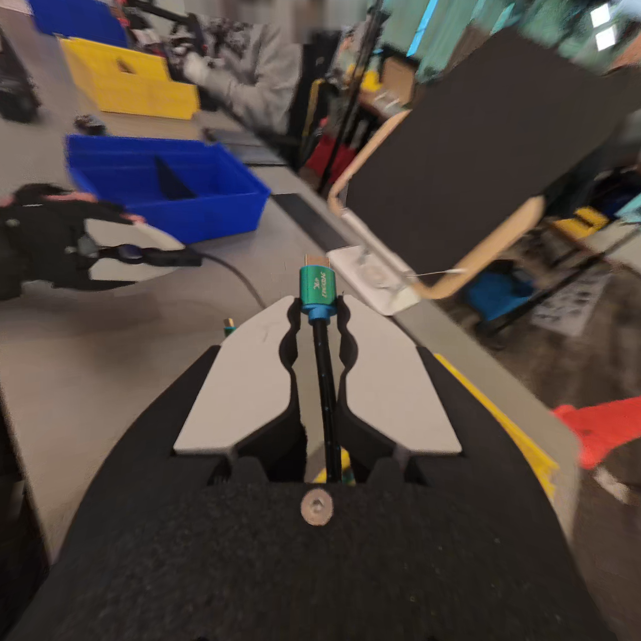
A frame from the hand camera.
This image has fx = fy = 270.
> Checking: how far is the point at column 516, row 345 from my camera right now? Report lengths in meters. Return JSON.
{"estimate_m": 1.979}
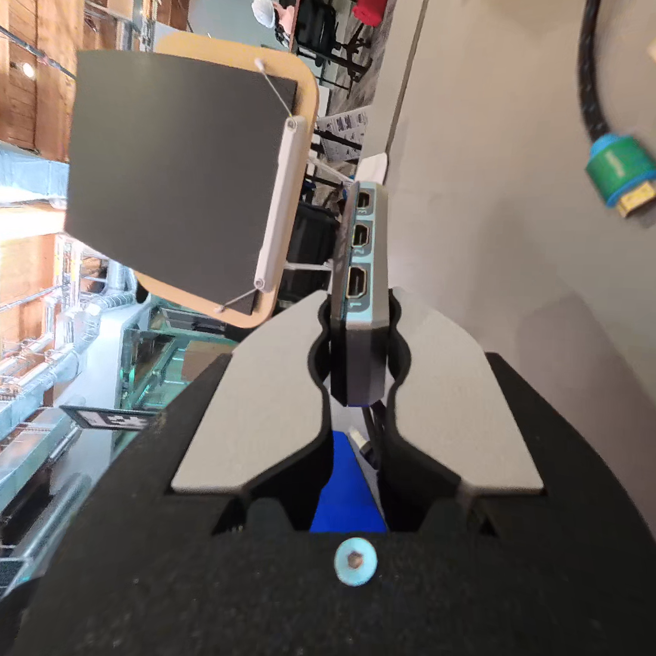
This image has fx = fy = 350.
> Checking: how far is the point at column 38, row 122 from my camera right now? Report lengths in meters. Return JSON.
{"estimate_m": 4.299}
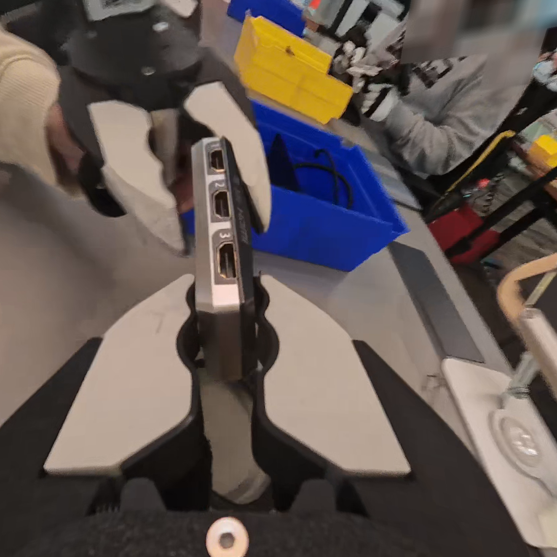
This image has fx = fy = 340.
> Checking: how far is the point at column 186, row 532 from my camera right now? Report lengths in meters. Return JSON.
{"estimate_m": 0.045}
